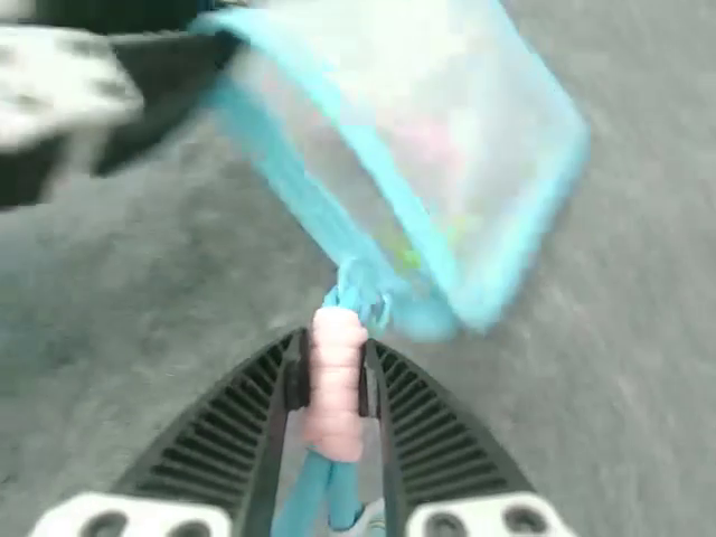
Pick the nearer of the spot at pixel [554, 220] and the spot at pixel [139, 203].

the spot at pixel [139, 203]

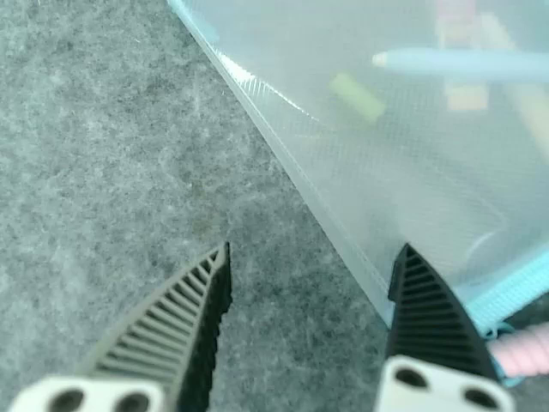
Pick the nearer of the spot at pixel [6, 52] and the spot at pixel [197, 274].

the spot at pixel [197, 274]

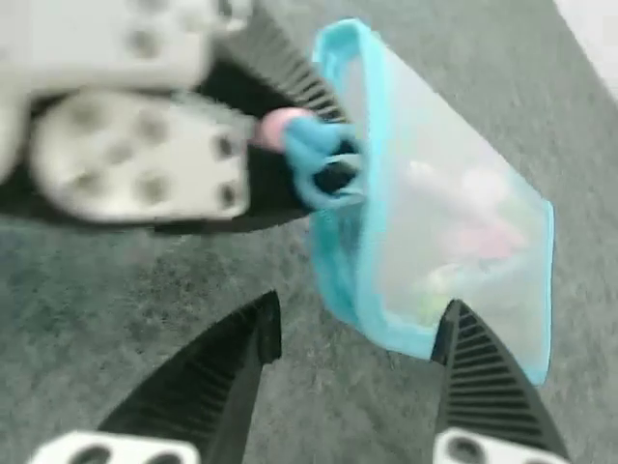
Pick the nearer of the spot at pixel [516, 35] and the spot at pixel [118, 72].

the spot at pixel [118, 72]

